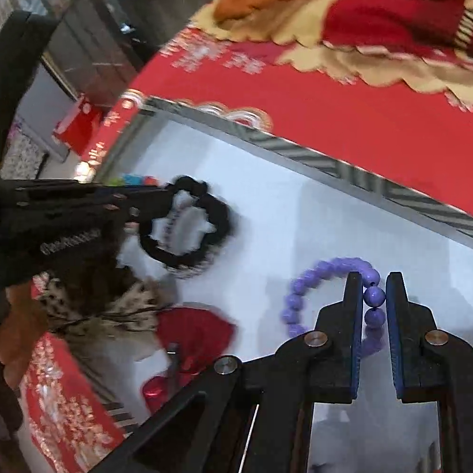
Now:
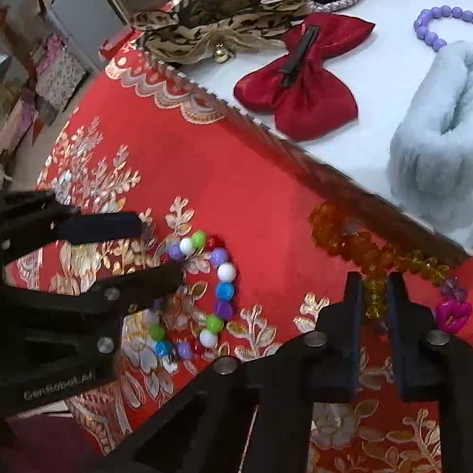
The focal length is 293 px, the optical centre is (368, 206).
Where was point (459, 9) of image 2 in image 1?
[337, 269]
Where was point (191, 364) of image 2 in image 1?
out of view
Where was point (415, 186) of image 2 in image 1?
out of view
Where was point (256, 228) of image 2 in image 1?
out of view
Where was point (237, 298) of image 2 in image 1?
out of view
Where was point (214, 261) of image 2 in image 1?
out of view
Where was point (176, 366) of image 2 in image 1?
out of view
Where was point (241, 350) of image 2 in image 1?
out of view
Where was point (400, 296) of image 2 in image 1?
on the gripper
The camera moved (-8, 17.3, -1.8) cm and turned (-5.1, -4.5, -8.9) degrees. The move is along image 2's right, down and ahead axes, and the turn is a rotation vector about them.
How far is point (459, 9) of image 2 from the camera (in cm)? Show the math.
Match in image 1: (337, 269)
Lens distortion: too large to triangulate
Estimated depth ~ 18.3 cm
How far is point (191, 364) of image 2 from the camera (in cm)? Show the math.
Match in image 1: out of view, so can't triangulate
Estimated depth ~ 11.9 cm
